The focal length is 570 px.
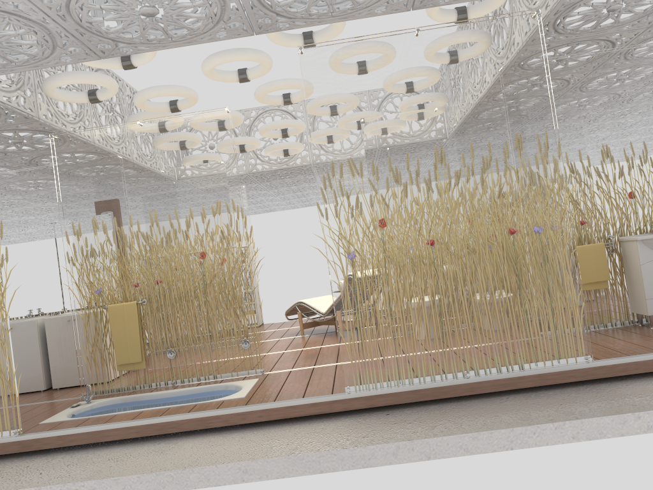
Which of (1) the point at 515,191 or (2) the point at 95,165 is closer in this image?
(1) the point at 515,191

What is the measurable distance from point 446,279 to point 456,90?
1.39m

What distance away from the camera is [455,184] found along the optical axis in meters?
4.14

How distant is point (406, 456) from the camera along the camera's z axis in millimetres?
3444

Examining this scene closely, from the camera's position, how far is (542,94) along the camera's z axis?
413 centimetres

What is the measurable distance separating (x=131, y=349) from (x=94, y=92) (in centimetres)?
270

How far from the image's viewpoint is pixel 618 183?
5.31m

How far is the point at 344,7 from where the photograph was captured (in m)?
4.13

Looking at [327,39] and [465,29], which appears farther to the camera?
[327,39]

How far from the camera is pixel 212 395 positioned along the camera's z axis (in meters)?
5.00

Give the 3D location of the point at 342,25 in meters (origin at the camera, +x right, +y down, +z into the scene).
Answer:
(0.14, -1.91, 4.93)

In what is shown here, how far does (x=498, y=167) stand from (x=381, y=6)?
4.81ft

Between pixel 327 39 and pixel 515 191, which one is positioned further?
pixel 327 39

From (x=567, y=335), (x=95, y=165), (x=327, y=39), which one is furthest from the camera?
(x=95, y=165)

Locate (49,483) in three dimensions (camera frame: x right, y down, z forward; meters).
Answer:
(-1.75, 1.51, 3.58)

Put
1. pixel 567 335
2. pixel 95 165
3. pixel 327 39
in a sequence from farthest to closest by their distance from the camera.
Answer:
1. pixel 95 165
2. pixel 327 39
3. pixel 567 335

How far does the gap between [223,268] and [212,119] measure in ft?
4.78

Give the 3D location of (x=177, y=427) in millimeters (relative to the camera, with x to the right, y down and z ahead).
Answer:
(-1109, 1360, 4211)

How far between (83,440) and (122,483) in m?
0.91

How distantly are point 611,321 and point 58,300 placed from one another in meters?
6.06

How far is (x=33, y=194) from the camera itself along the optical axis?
22.5ft

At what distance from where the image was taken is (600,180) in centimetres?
532

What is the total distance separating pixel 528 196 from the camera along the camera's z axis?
411cm
